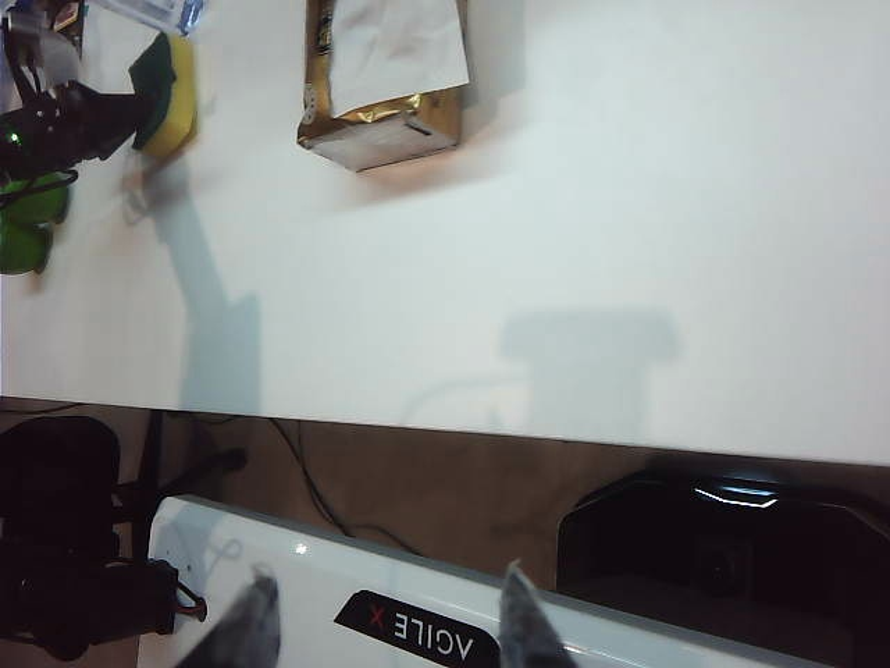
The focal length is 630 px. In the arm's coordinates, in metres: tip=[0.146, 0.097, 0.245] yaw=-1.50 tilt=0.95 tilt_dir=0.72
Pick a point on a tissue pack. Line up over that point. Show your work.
Tissue pack: pixel (412, 125)
Spot straight below the gripper: (783, 490)
Gap right in the picture ≈ -0.175 m
Gap up in the picture ≈ 0.197 m
Picture right, in the arm's axes = (cos(yaw), sin(yaw)) = (cos(-1.50), sin(-1.50)) = (0.071, -0.997)
Picture up, in the arm's axes = (-sin(yaw), cos(yaw)) = (0.997, 0.071)
Move = gap right × picture right + gap up × picture up = -0.175 × (0.071, -0.997) + 0.197 × (0.997, 0.071) = (0.184, 0.188) m
Goal = tip + move = (0.146, 0.097) + (0.184, 0.188) = (0.330, 0.285) m
Length of the move = √(0.184² + 0.188²) = 0.263 m
Lined up to begin with (within 0.02 m)? 0.263 ≥ 0.02, so no
